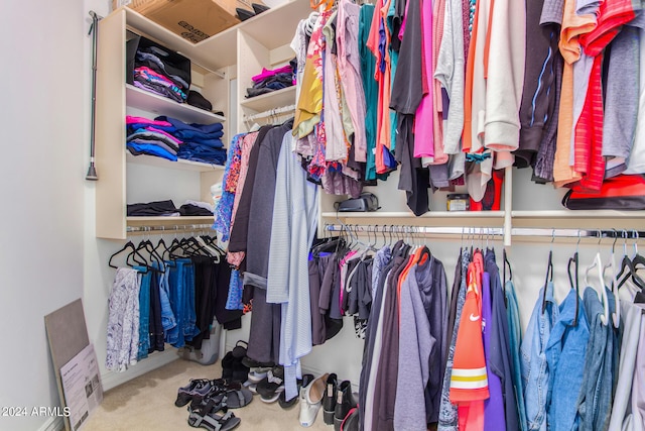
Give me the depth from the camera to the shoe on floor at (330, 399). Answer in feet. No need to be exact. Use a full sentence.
From where the picture was taken, the shoe on floor at (330, 399) is about 5 ft away.
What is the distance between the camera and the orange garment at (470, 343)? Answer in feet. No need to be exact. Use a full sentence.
In this image, the depth of the orange garment at (470, 343) is roughly 4 ft.
